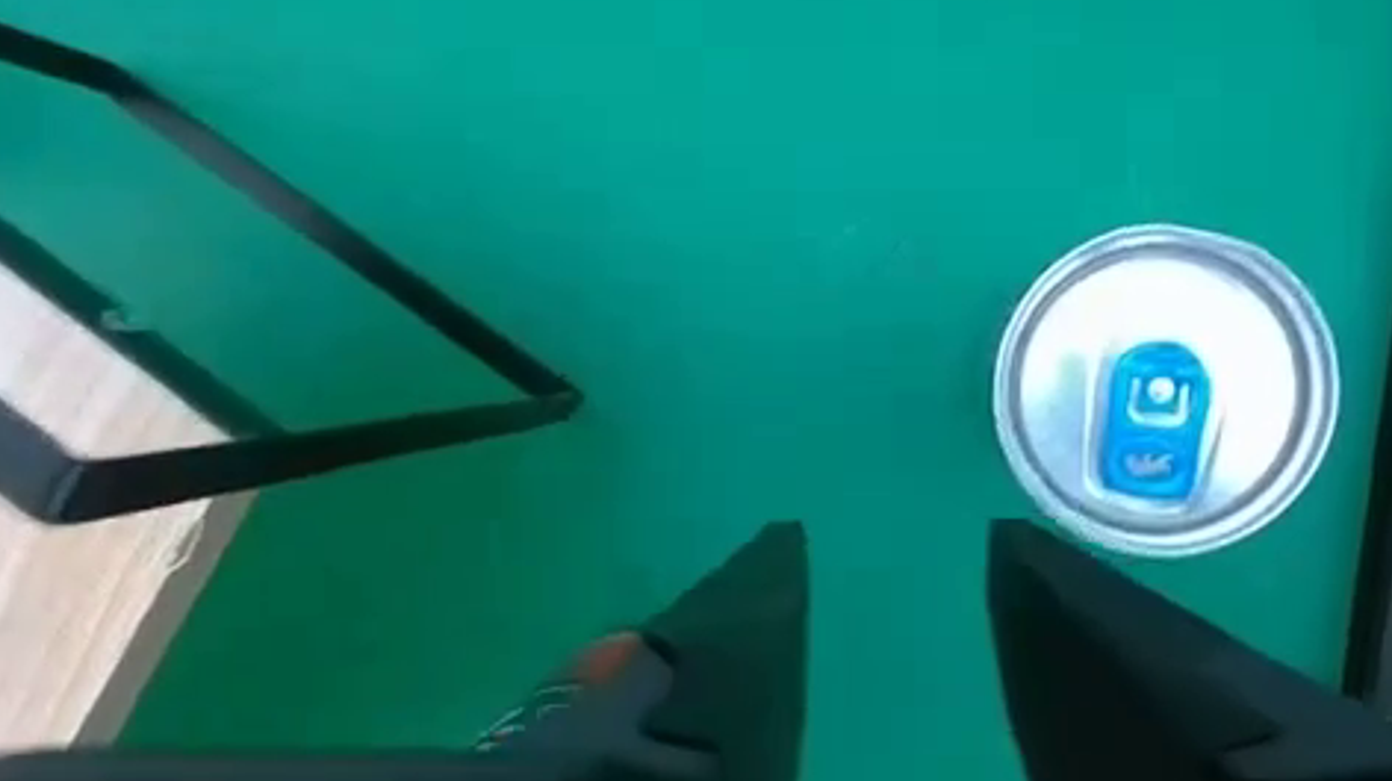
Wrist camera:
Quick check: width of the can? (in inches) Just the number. 2.1
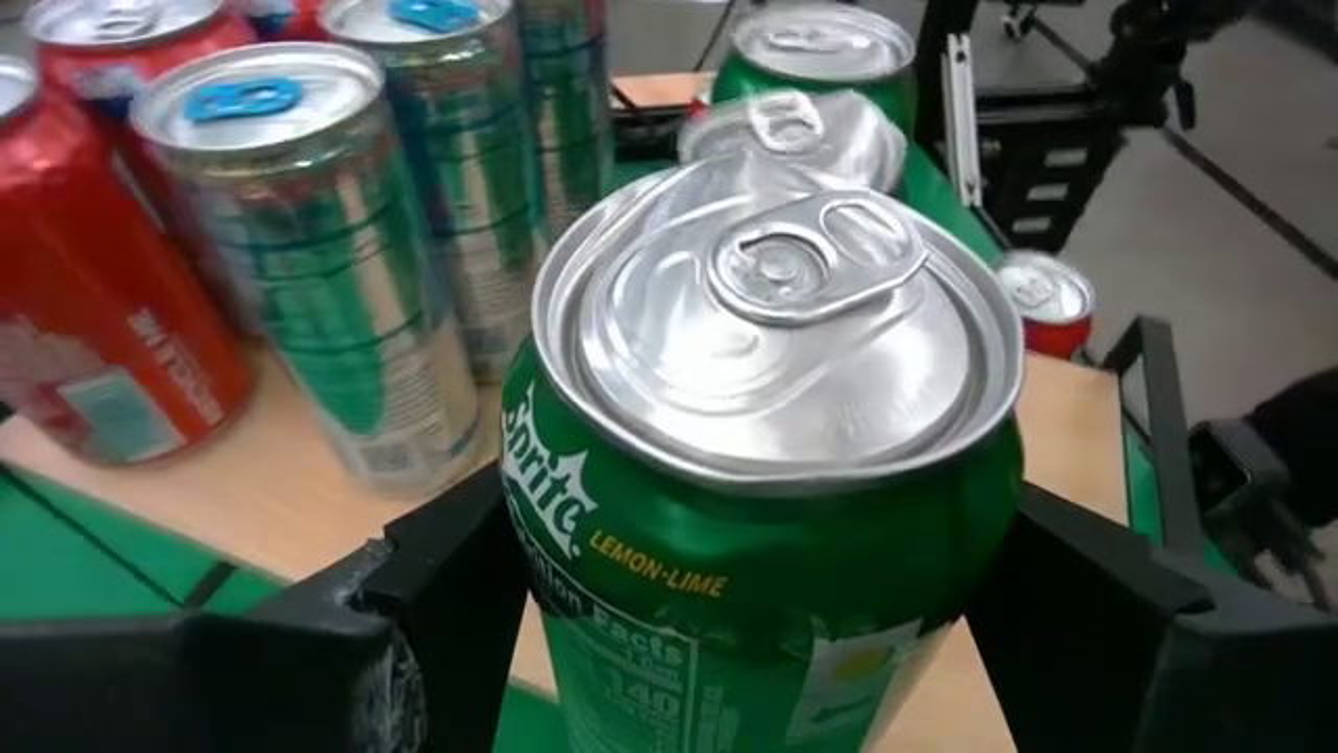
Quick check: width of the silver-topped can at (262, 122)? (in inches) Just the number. 1.8
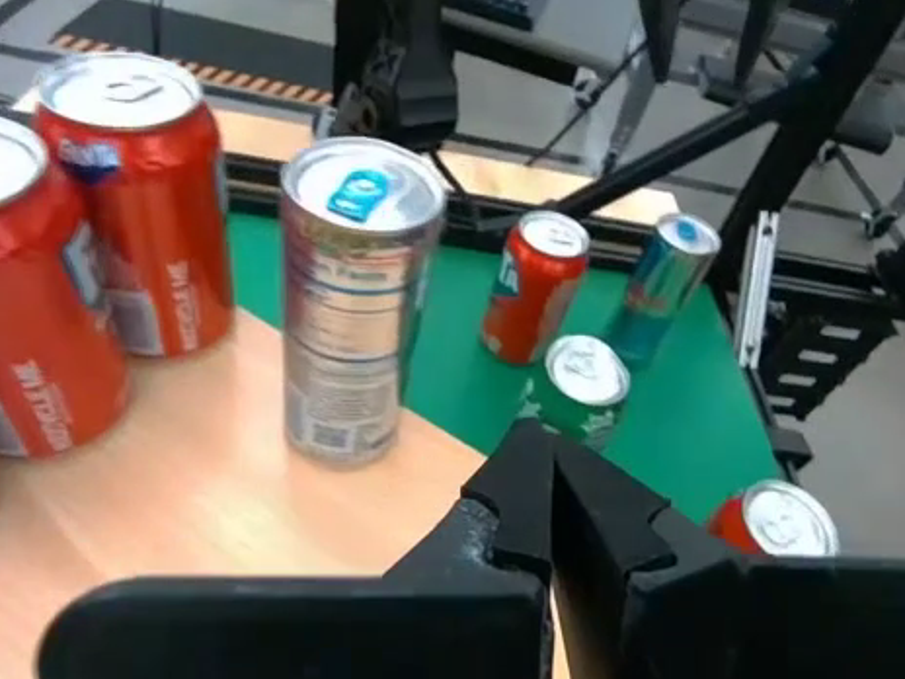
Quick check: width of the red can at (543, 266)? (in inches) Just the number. 2.3
